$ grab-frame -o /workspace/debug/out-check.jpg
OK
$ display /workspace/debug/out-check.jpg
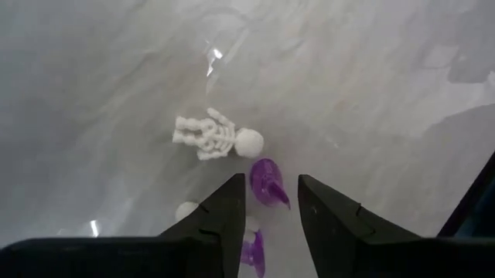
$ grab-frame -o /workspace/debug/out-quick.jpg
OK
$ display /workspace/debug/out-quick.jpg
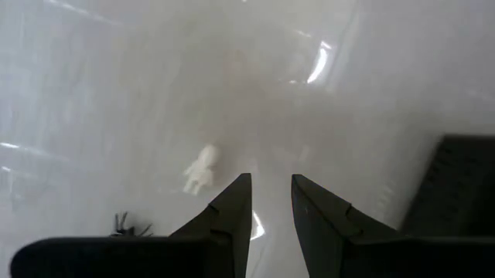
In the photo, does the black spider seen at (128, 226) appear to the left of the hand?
yes
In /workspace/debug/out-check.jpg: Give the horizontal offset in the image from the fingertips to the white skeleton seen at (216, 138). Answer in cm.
The left-right offset of the white skeleton seen at (216, 138) with respect to the end effector is 2.3 centimeters left.
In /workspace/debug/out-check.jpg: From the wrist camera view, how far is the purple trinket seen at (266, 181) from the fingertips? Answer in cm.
Measured at the fingertips, my distance to the purple trinket seen at (266, 181) is 0.3 centimeters.
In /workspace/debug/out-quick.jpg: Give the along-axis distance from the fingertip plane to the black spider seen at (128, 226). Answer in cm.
Measured along the approach axis, the fingertips are short of the black spider seen at (128, 226) by 5.3 centimeters.
